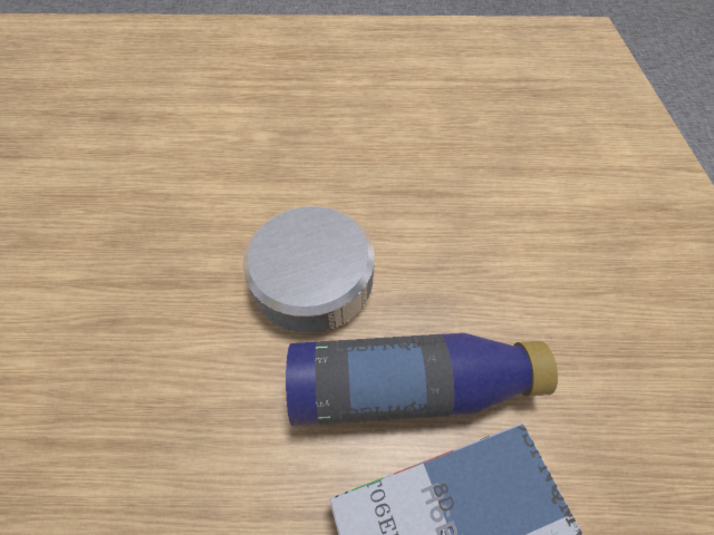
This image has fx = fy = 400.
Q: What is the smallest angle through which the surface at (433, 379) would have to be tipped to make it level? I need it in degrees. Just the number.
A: 22
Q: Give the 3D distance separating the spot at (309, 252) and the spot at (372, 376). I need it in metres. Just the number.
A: 0.09
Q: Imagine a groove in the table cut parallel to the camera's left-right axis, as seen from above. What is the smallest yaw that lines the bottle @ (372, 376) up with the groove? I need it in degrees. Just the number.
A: 4
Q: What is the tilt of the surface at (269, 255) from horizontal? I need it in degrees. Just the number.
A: 0
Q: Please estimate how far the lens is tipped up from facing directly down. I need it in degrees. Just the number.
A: 32
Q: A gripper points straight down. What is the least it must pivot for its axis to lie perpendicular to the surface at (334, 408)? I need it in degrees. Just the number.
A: 54
